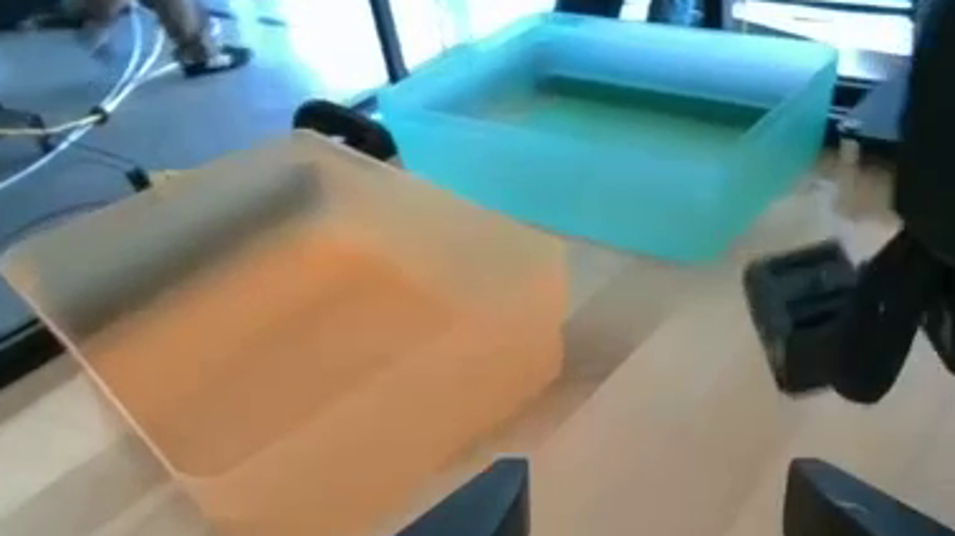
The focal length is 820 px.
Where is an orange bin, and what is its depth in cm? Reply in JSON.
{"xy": [301, 309], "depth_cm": 47.8}
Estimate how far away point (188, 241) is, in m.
0.492
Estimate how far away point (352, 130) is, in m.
0.581
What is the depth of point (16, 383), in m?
0.458
